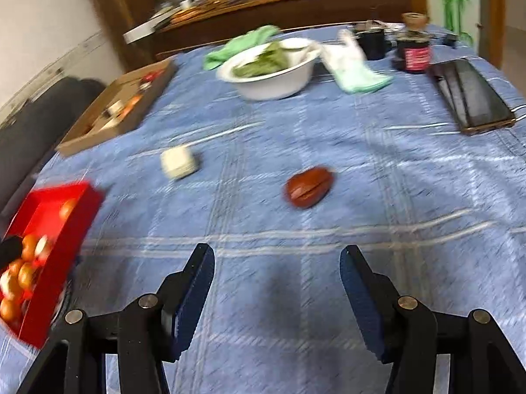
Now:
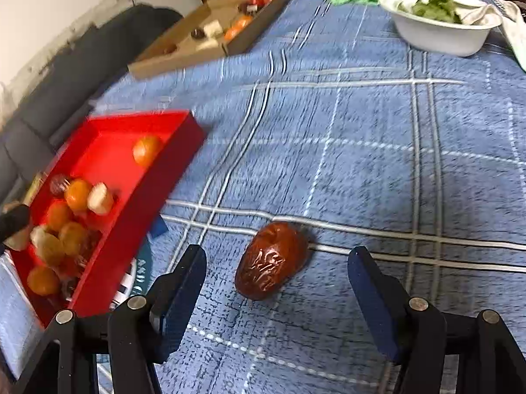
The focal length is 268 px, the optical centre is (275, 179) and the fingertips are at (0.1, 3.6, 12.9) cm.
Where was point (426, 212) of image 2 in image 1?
[218, 221]
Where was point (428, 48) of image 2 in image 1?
[257, 99]
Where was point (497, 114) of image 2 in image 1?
[291, 138]
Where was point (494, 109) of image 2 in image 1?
[288, 135]
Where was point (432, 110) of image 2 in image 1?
[241, 150]
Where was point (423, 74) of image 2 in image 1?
[242, 123]
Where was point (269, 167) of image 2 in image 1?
[135, 211]
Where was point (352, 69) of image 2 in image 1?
[195, 131]
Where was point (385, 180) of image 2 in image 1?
[198, 207]
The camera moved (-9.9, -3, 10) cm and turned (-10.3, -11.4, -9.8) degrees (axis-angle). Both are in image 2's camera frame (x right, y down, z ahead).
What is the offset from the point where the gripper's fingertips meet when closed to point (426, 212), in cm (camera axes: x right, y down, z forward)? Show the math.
Same point in image 1: (218, 221)
Lens distortion: too large to triangulate
Depth ≈ 14.6 cm
Right of the camera ≈ 9.3 cm
Down from the camera ≈ 2.0 cm
Offset = (right, down, depth) − fingertips = (9.3, 2.0, 14.6) − (0.1, 3.6, 12.9) = (9.2, -1.6, 1.7) cm
Between the fingers? no
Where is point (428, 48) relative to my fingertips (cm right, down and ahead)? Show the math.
Same point in image 1: (257, 99)
Lens distortion: too large to triangulate
Depth ≈ 23.2 cm
Right of the camera ≈ 16.7 cm
Down from the camera ≈ -14.3 cm
Offset = (right, down, depth) − fingertips = (16.7, -14.3, 23.2) − (0.1, 3.6, 12.9) = (16.6, -17.9, 10.3) cm
Between the fingers? no
